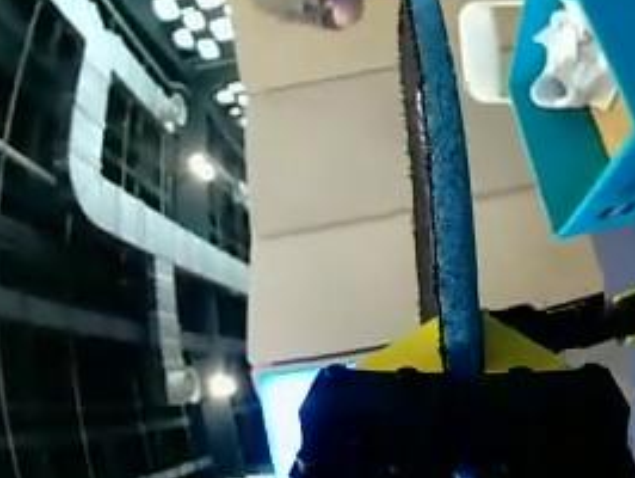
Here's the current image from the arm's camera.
Tell me the distance between the spot at pixel (x=301, y=68) and the spot at pixel (x=559, y=244). (in metres) Tell me briefly.
=> Around 1.62 m, point to point.
Order the spot at pixel (x=239, y=374) and the spot at pixel (x=301, y=68) by distance to the camera: which is closest? Tell me briefly.
=> Closer: the spot at pixel (x=301, y=68)
Estimate the camera's range to the spot at pixel (x=612, y=185). (in metres) Tell me briefly.
=> Depth: 0.49 m.
Estimate the camera's range to the spot at pixel (x=559, y=244). (in metres) Tell me briefly.
=> 2.02 m from the camera.
In this image, is the spot at pixel (x=306, y=354) over 2.9 m away from the camera? (Y/N)
=> N
Compared with the spot at pixel (x=111, y=450), is the spot at pixel (x=225, y=118) closer to the camera? (Y/N)
=> N
